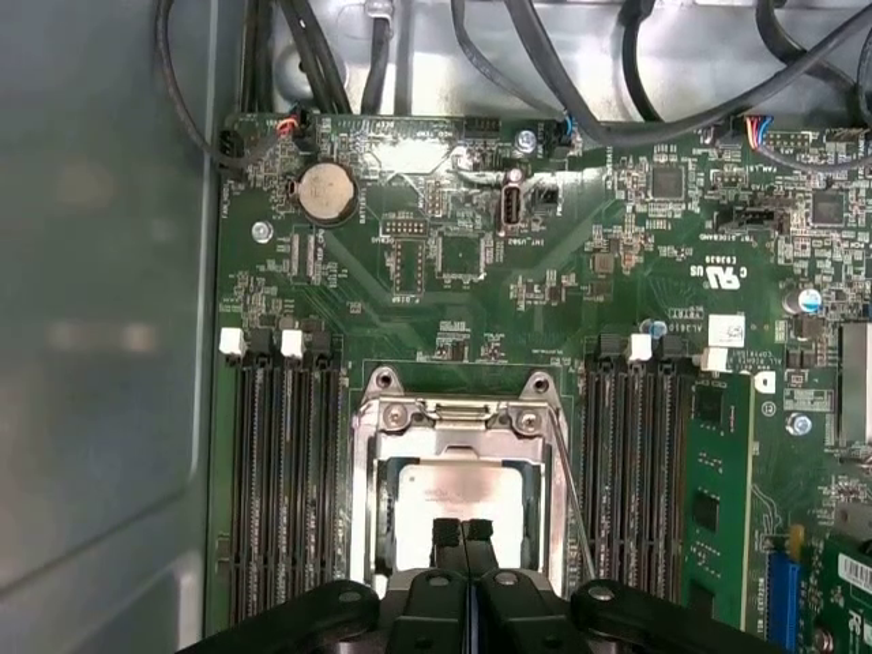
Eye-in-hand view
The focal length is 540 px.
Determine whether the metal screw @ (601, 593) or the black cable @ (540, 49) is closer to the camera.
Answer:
the metal screw
